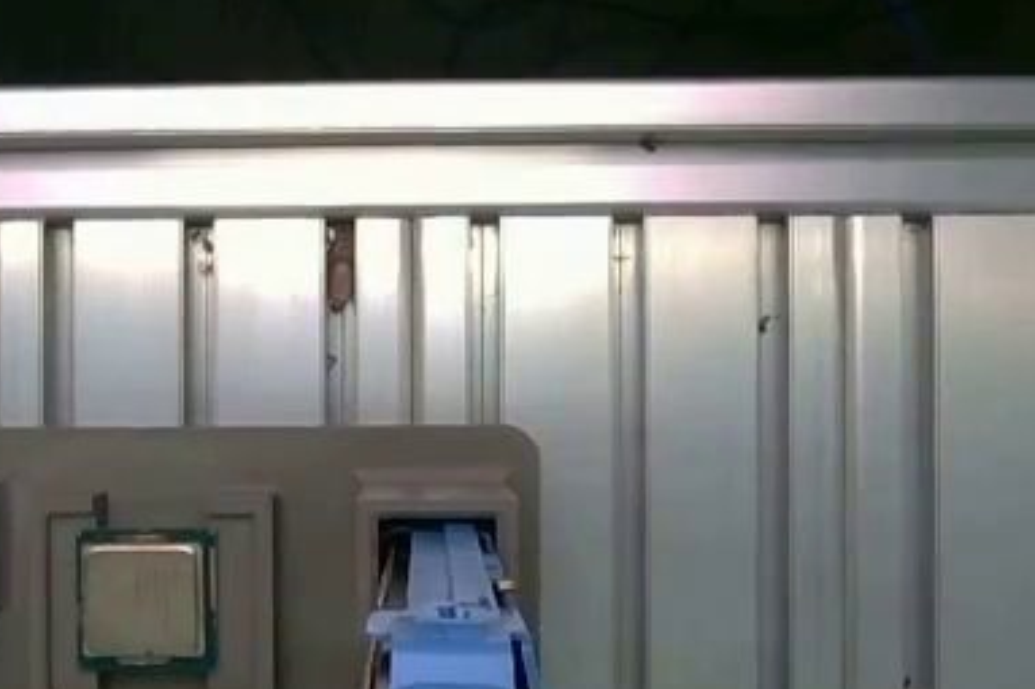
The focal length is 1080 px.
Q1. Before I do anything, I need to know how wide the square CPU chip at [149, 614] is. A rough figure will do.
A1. Roughly 4 centimeters.

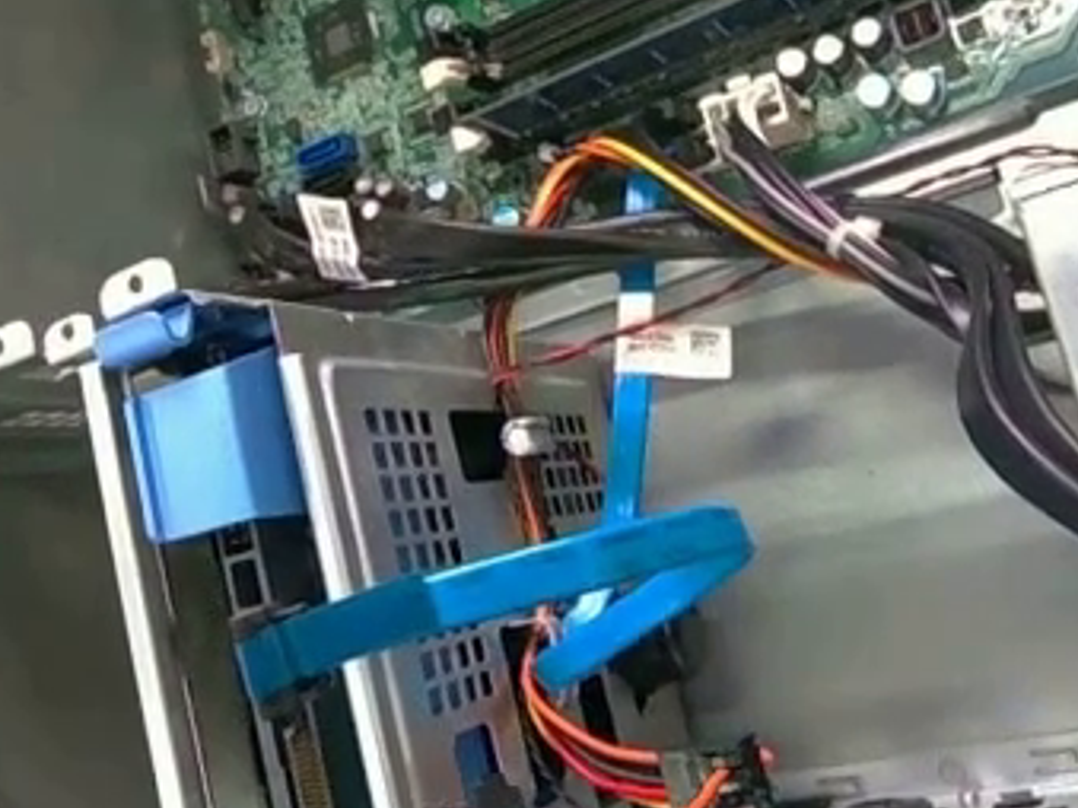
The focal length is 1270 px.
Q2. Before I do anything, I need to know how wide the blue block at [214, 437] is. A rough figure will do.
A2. Roughly 3 centimeters.

